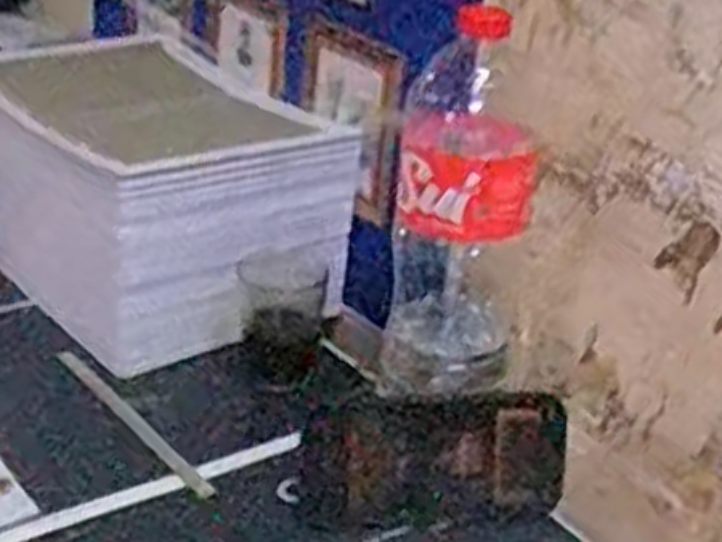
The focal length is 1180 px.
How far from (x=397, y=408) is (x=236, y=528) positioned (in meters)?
0.13

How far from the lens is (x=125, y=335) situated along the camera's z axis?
2.944 feet

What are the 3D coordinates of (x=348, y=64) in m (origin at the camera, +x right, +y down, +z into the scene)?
(-0.010, -0.168, 0.961)

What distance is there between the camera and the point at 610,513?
2.663 feet

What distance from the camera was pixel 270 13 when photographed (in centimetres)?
102.1

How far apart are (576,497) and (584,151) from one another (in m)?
0.24

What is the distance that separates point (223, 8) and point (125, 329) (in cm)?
33.1

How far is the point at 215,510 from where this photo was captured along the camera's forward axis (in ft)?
2.50

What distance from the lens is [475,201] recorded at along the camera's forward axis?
27.57 inches

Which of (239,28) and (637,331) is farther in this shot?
(239,28)

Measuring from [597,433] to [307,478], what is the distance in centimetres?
20.6

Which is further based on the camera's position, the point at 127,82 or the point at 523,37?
the point at 127,82

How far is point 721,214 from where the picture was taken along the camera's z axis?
701 mm

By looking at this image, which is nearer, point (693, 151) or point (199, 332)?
point (693, 151)

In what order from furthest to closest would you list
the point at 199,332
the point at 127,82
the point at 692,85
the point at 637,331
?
the point at 127,82
the point at 199,332
the point at 637,331
the point at 692,85

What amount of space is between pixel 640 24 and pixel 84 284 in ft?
1.49

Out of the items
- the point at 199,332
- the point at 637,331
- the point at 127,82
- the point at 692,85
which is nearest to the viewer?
the point at 692,85

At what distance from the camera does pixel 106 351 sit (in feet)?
2.96

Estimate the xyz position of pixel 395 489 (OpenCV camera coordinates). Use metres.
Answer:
(0.022, 0.141, 0.754)

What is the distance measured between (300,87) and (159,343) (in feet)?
0.83

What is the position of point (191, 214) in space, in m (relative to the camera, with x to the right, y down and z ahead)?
(-0.126, -0.042, 0.886)

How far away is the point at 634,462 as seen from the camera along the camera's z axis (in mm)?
790

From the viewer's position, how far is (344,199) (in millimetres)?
965
